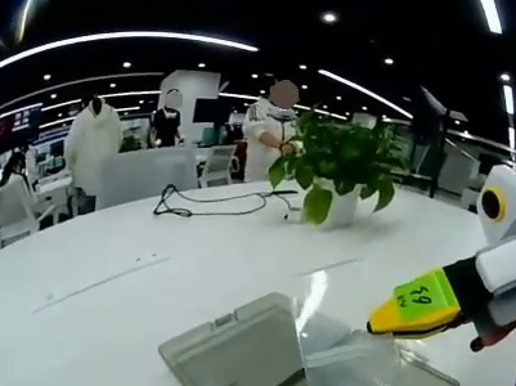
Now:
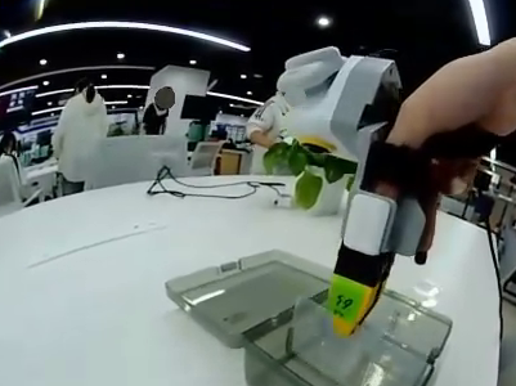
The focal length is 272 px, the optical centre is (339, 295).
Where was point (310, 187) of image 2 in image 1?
[320, 201]
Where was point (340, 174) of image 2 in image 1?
[351, 185]
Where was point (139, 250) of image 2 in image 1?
[140, 290]
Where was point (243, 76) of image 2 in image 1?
[255, 76]
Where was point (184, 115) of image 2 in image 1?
[196, 119]
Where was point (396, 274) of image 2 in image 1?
hidden
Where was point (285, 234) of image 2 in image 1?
[292, 260]
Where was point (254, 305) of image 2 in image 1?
[246, 372]
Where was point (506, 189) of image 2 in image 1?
out of view
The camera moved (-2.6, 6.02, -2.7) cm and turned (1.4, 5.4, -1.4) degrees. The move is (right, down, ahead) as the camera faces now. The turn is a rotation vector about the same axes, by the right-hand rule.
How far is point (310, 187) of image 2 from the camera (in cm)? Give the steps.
Same point in image 1: (320, 201)
Lens distortion: too large to triangulate
Depth ~ 63.1 cm
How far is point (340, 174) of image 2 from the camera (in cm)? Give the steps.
Same point in image 1: (351, 185)
Lens distortion: too large to triangulate
Depth ~ 64.9 cm
